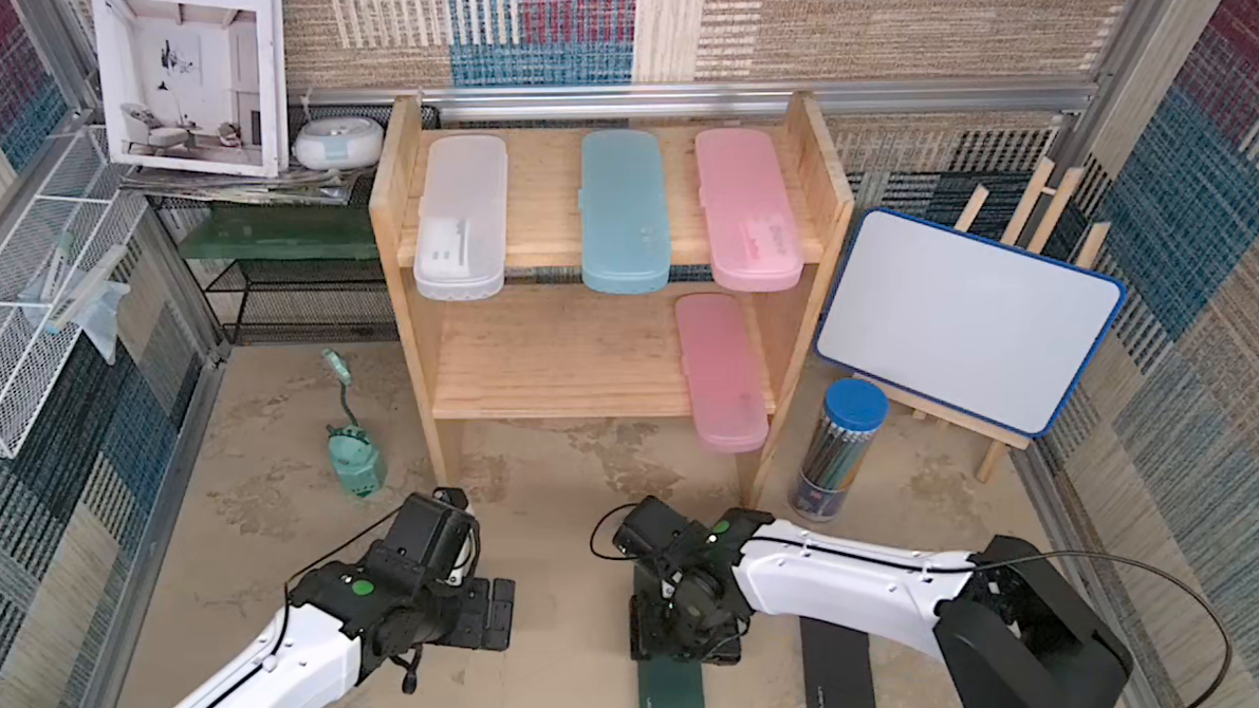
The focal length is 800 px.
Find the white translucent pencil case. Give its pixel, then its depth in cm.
(463, 216), 70.2 cm
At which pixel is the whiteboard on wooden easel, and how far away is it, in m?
(893, 321), 0.967 m
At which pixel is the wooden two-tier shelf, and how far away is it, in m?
(586, 275), 0.662 m
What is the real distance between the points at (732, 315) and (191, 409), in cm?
81.2
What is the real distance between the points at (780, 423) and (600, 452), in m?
0.287
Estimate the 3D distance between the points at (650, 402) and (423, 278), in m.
0.318
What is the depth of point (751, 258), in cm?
66.3
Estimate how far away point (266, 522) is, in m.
1.027
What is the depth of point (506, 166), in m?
0.762
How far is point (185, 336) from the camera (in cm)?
120.7
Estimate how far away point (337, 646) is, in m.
0.548
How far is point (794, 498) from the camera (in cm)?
102.6
